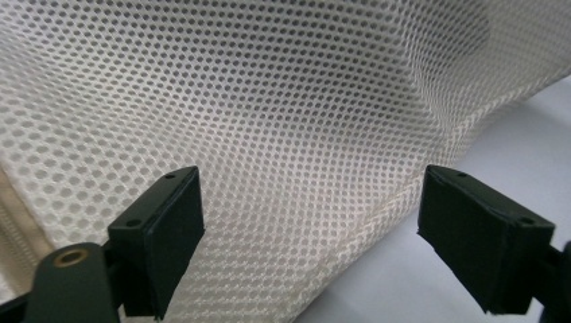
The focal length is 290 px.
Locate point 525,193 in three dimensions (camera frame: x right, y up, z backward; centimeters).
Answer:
(16.9, -2.2, -20.3)

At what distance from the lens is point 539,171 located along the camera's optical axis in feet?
0.721

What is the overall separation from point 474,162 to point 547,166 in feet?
0.212

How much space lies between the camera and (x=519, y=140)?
0.787 feet

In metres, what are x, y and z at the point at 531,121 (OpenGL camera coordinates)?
(0.221, 0.036, -0.259)

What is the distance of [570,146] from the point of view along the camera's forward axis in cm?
24.6

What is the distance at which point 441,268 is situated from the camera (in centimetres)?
16.3

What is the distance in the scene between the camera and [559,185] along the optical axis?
214mm

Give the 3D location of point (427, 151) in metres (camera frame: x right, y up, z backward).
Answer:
(0.100, 0.008, -0.203)

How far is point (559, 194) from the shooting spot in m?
0.208

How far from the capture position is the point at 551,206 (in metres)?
0.200

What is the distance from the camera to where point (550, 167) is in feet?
0.737

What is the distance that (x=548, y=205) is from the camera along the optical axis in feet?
0.655
